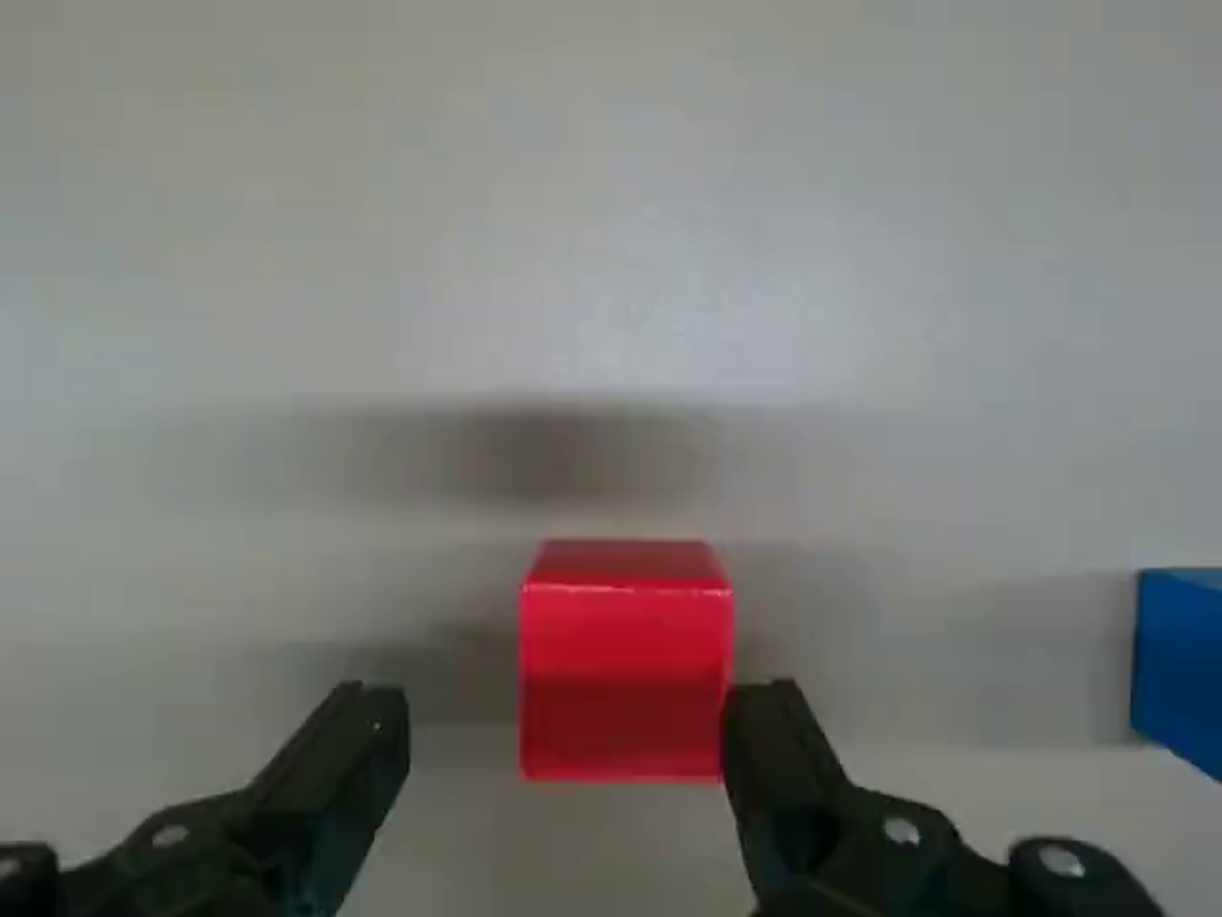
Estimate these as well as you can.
How far into the scene is the red block at (627, 660), counting from the camera?
Answer: 0.169 metres
In the real world, how wide is the red block at (627, 660)?
Answer: 0.049 metres
